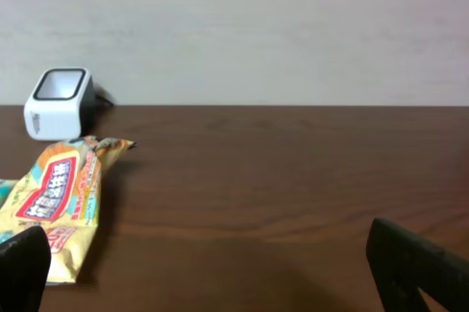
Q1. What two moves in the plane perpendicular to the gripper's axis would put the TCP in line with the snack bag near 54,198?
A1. 15.6 cm left, 12.2 cm down.

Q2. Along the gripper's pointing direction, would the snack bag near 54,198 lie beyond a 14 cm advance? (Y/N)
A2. Y.

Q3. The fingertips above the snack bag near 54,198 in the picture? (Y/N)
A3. N.

